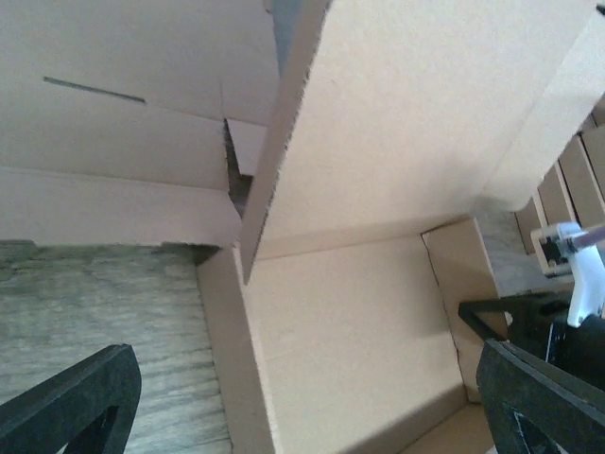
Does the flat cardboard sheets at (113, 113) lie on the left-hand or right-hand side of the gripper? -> left
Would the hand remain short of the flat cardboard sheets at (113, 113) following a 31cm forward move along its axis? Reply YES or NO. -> NO
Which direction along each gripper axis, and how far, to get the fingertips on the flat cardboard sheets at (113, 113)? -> left by 13.1cm, up by 3.8cm and forward by 18.6cm
